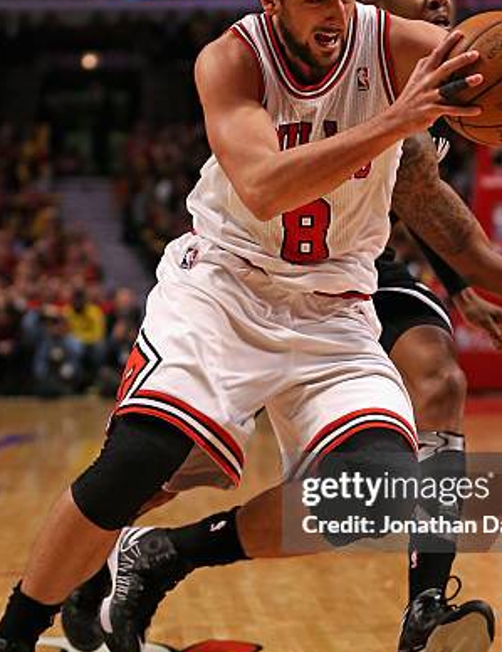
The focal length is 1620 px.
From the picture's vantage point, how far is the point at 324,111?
4.08 m

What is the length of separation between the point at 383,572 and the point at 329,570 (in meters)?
0.22

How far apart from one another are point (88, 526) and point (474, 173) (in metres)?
14.1

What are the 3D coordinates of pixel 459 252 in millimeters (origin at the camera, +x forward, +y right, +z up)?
(4728, 610, 214)

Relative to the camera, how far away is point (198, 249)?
4254mm

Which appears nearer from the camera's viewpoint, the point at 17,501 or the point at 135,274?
the point at 17,501

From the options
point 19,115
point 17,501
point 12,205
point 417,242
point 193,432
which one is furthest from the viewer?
point 19,115

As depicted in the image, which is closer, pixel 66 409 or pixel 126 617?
pixel 126 617

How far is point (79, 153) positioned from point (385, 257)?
963 inches

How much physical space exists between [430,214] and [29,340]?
520 inches

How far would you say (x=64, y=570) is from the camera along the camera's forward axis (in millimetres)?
3958

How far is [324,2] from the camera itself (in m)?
3.86

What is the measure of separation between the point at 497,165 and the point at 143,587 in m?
13.2

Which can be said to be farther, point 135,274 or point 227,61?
point 135,274

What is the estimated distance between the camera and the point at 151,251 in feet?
70.5

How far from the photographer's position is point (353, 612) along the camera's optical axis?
5.55m

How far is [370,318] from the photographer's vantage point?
433cm

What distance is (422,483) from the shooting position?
14.4 feet

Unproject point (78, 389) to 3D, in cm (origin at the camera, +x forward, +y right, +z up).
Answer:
(1775, -188, -69)

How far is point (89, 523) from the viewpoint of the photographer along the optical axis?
3882 millimetres

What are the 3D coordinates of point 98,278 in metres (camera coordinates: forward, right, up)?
(19.97, -1.87, 0.59)

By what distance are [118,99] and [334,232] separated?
26204 millimetres

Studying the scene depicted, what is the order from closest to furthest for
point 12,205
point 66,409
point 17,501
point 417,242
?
point 417,242
point 17,501
point 66,409
point 12,205
